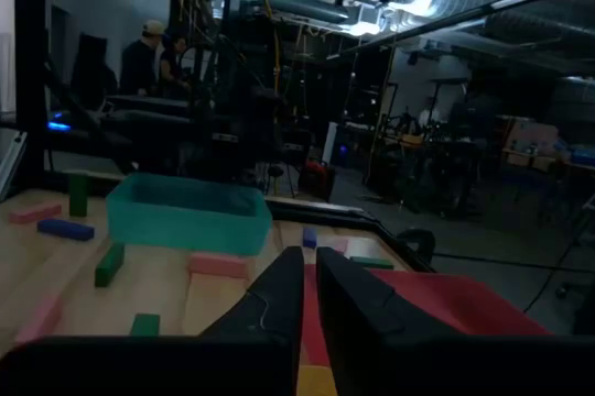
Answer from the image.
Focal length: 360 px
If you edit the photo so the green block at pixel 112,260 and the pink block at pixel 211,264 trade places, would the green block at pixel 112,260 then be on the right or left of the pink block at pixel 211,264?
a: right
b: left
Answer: a: right
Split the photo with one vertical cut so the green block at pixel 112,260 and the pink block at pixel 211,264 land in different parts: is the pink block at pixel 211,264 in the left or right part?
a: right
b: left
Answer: a: right
